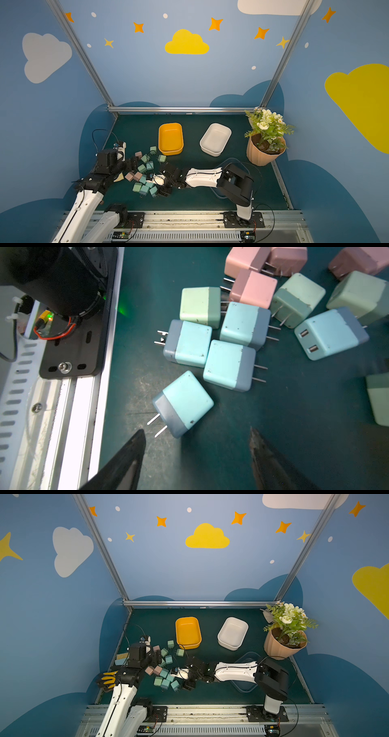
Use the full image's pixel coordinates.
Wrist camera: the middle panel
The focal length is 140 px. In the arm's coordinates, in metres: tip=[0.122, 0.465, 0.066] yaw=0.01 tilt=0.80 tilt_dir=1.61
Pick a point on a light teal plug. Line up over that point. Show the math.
Light teal plug: pixel (183, 402)
Where the gripper would land: (200, 431)
Error right in the picture ≈ -0.017 m
Error up in the picture ≈ 0.026 m
Picture right, in the arm's axes = (cos(yaw), sin(yaw)) = (cos(0.01), sin(0.01)) = (1.000, 0.010)
Picture up, in the arm's axes = (-sin(yaw), cos(yaw)) = (-0.010, 1.000)
Move = error right · picture right + error up · picture up = -0.017 · (1.000, 0.010) + 0.026 · (-0.010, 1.000) = (-0.017, 0.026) m
New position = tip + move = (0.122, 0.465) + (-0.017, 0.026) = (0.105, 0.491) m
Distance to move = √((-0.017)² + 0.026²) = 0.031 m
Already lined up (within 0.02 m)? 0.031 ≥ 0.02, so no
